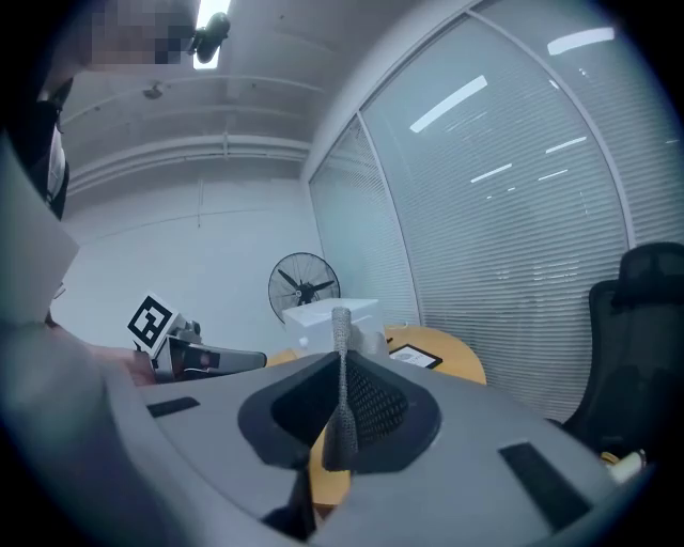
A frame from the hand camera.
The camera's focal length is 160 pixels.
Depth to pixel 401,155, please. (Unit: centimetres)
82.8 cm
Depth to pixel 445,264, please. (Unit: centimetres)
77.1 cm
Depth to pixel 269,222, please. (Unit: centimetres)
178.2 cm
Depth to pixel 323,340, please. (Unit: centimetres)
47.5 cm
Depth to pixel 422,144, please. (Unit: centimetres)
70.1 cm
